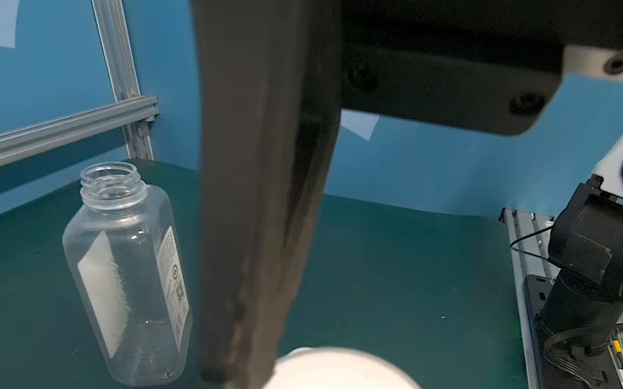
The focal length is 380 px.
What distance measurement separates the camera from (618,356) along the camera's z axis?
332 millimetres

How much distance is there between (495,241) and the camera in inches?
20.91

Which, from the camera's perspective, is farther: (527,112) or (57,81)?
(57,81)

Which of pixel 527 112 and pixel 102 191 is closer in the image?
pixel 527 112

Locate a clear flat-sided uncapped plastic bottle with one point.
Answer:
[128,277]

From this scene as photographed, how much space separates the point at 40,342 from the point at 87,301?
0.420 feet

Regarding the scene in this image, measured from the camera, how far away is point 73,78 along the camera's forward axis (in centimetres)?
67.7

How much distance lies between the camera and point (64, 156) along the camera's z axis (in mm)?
645

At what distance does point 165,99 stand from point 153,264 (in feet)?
1.820

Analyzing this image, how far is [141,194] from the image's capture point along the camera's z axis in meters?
0.267

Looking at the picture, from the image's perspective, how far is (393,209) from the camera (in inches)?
23.79

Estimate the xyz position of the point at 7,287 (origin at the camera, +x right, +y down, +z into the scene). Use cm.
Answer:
(-31.1, 9.1, 40.2)

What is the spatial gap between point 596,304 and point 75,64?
2.518 feet

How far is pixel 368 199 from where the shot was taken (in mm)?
672

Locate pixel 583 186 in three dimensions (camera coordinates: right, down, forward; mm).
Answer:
(231, -6, 318)

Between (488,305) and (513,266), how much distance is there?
0.318ft

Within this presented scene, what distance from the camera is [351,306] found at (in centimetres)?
39.1

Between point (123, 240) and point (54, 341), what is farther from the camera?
point (54, 341)
